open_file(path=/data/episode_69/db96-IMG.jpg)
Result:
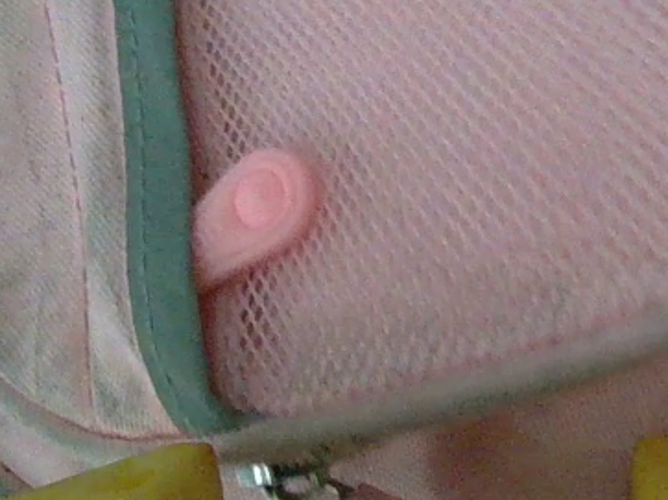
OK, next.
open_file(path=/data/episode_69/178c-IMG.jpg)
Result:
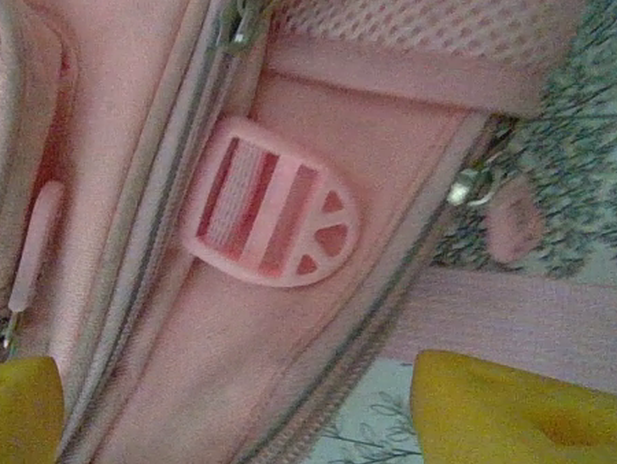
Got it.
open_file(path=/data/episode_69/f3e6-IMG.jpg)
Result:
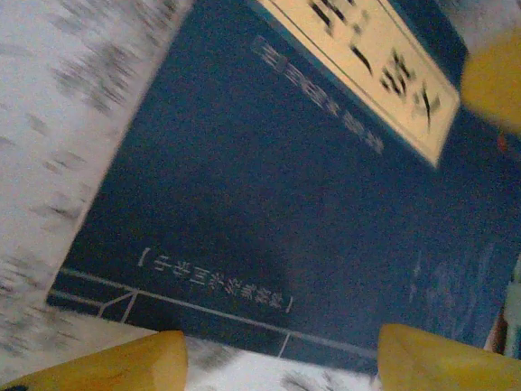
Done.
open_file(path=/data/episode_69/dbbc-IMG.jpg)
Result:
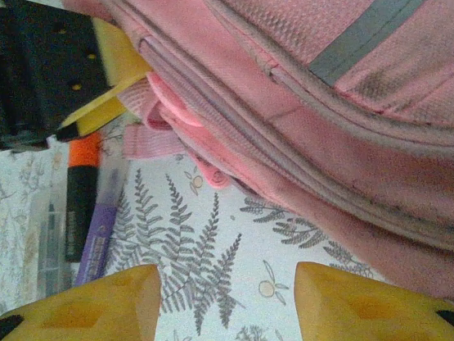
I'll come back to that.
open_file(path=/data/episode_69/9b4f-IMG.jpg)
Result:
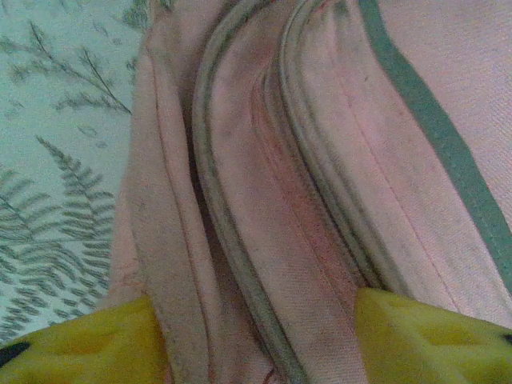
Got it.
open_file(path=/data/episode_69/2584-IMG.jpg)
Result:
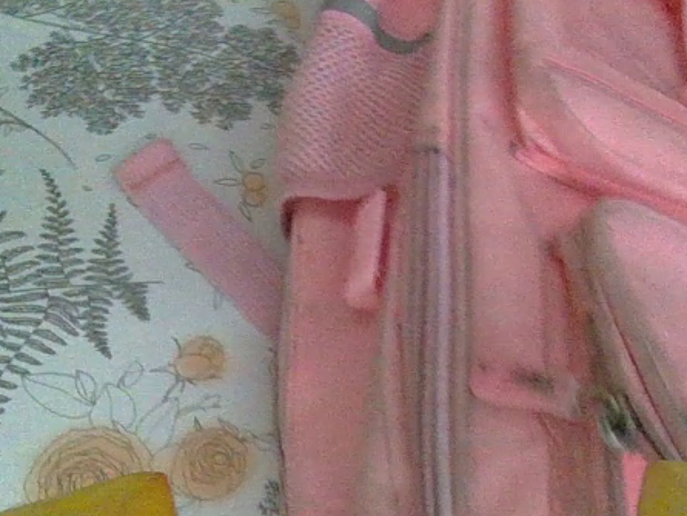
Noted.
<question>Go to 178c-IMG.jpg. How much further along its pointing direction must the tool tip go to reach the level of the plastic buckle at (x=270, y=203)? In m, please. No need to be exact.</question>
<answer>0.04 metres.</answer>
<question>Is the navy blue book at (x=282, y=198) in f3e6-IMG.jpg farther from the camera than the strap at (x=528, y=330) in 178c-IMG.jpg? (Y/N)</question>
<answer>N.</answer>
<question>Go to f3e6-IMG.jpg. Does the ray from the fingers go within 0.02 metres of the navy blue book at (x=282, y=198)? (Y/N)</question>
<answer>N.</answer>
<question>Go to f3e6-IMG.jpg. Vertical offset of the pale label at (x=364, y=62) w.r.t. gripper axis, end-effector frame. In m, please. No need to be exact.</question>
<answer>Up: 0.07 metres.</answer>
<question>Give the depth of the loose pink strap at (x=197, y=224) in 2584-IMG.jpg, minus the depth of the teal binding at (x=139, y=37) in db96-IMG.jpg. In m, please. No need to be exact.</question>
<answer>0.14 metres.</answer>
